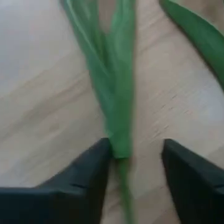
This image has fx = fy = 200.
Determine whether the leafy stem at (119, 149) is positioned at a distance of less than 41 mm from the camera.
No
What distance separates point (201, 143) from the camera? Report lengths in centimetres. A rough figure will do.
Around 10 cm
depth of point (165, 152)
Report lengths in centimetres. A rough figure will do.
Around 10 cm
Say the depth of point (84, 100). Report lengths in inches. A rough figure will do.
Around 4 in
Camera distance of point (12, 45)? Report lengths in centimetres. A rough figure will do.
Around 11 cm
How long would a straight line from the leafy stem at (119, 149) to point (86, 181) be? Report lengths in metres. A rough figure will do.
Around 0.04 m
